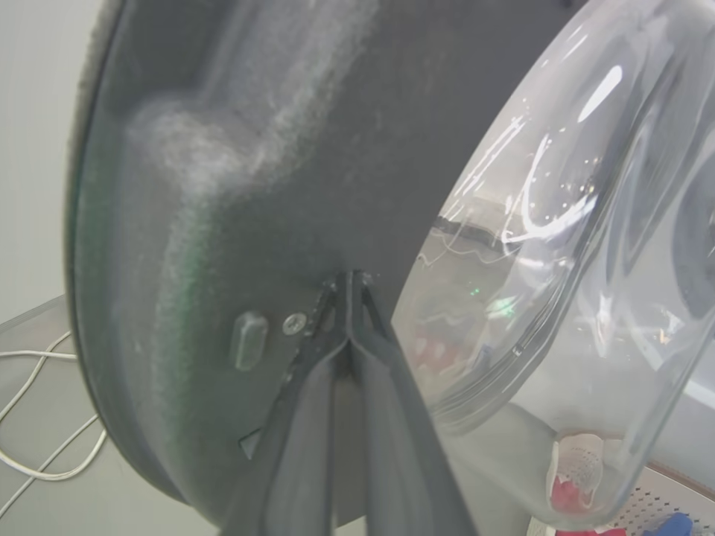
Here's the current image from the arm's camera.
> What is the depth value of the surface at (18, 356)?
70.6 centimetres.
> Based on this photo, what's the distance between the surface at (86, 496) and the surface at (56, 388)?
23.2 centimetres.
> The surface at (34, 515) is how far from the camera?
50.7 centimetres.
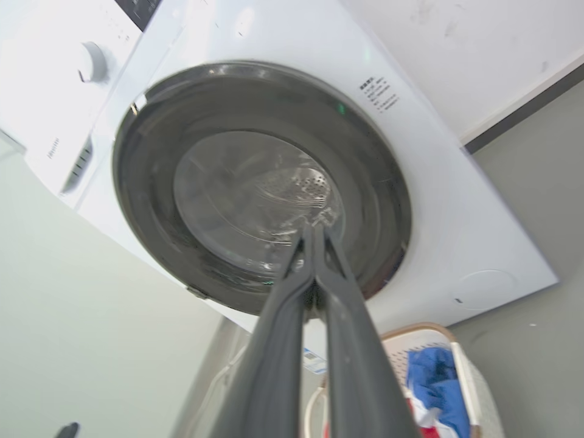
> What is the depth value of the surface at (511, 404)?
46.2 centimetres.
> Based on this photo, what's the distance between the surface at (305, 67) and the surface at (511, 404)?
61.0 centimetres.
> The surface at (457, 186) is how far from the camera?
43.1 centimetres.
